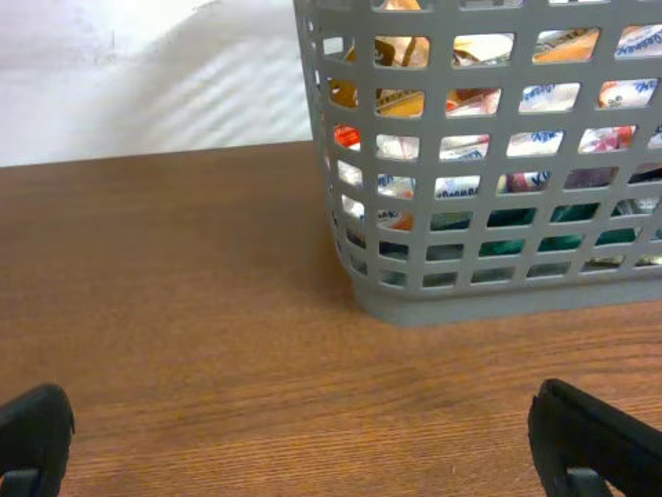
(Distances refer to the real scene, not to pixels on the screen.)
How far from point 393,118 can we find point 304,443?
0.586 ft

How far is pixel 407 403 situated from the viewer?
26.7cm

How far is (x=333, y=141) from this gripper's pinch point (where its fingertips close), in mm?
174

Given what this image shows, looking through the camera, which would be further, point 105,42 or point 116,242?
point 105,42

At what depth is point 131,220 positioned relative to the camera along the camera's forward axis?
1.455ft

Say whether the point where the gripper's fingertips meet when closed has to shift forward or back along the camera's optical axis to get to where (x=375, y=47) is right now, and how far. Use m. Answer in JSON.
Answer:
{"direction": "forward", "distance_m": 0.102}

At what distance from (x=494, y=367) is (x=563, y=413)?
0.21m

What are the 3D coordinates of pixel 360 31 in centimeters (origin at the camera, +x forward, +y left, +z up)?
(18.7, -1.2, 9.1)

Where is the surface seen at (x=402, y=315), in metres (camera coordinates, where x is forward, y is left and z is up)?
(0.312, -0.049, -0.046)

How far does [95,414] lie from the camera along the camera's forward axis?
26.3cm

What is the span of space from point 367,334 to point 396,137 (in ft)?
0.47

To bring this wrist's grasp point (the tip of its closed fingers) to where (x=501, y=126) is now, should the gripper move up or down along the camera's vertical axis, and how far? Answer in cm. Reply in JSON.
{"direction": "up", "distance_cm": 9.1}

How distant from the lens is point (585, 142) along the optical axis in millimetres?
231

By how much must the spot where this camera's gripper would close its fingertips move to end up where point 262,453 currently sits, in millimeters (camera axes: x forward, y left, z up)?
(148, 33, -78)

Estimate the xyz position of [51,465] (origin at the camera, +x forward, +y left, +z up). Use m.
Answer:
(0.082, 0.053, -0.041)

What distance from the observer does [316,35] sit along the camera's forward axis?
0.680 ft

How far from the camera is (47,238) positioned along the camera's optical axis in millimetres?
421

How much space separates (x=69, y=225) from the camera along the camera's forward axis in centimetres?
43.9

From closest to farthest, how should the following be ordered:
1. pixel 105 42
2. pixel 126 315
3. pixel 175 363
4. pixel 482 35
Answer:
pixel 482 35 → pixel 175 363 → pixel 126 315 → pixel 105 42

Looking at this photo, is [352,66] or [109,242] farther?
[109,242]

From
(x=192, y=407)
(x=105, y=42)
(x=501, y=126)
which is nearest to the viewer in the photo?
(x=501, y=126)

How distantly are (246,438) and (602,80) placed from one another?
9.87 inches

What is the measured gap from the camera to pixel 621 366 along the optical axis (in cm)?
28.7

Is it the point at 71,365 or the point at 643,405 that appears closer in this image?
the point at 643,405

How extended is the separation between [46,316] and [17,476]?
1.008 feet

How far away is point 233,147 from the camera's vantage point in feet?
1.93

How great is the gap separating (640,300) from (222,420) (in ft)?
0.99
